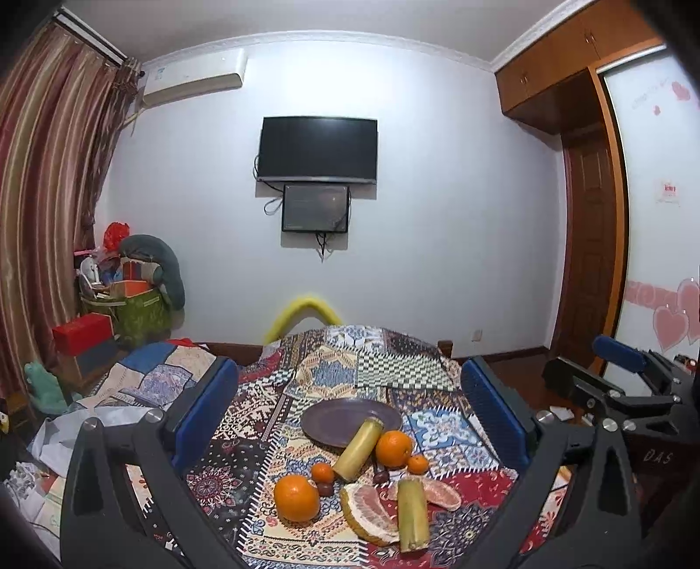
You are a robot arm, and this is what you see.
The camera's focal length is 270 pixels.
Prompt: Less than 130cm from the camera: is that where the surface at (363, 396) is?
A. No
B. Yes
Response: B

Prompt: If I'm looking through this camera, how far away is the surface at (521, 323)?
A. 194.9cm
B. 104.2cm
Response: A

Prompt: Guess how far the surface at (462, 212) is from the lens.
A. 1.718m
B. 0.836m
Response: A

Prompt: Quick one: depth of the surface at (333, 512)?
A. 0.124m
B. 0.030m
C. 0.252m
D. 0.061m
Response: C

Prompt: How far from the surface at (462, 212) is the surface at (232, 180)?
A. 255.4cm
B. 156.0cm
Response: B

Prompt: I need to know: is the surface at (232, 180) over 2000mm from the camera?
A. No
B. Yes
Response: A

